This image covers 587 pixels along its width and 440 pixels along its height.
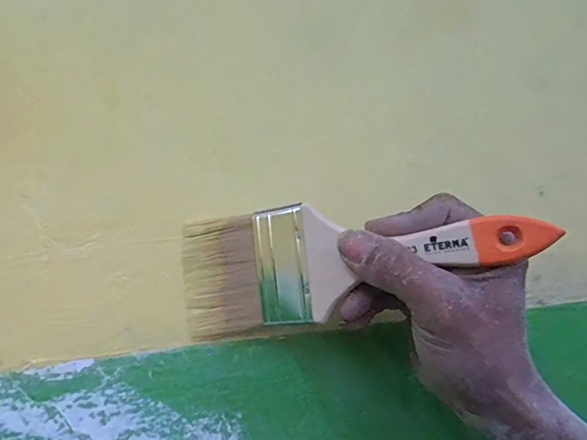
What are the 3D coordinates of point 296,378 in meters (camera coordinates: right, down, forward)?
(0.001, 0.103, 0.289)

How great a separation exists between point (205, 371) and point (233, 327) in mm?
35

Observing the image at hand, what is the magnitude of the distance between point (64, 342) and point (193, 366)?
0.263 ft

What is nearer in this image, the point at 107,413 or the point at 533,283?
the point at 107,413

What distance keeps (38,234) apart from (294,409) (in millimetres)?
199

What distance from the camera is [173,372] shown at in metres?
0.27

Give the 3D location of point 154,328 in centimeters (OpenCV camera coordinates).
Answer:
(-9.0, 6.9, 27.6)

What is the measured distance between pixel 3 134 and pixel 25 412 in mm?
177

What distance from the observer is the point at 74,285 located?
266 mm

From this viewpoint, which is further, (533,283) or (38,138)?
(533,283)

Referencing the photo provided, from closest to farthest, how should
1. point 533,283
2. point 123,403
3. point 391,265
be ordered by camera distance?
point 391,265, point 123,403, point 533,283

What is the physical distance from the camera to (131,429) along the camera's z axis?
10.21 inches

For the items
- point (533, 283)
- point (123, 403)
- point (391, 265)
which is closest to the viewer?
point (391, 265)

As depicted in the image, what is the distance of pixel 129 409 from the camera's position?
0.26 m

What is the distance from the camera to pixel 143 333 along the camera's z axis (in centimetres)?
27.3

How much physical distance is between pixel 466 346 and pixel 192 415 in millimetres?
164

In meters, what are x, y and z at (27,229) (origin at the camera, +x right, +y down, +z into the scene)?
(-0.169, 0.006, 0.267)

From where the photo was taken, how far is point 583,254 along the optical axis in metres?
0.36

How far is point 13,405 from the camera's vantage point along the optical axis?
0.24m

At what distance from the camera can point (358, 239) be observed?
247mm

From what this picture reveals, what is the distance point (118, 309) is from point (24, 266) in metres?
0.06

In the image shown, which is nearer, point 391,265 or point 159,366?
point 391,265

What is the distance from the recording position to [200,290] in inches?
11.10
